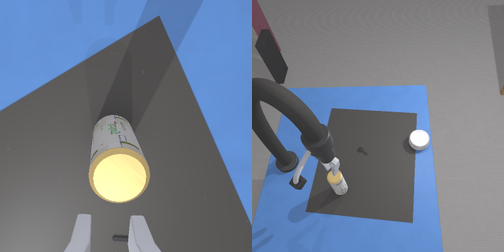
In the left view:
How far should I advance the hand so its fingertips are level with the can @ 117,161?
2.6 inches or so.

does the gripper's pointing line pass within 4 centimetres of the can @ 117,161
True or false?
true

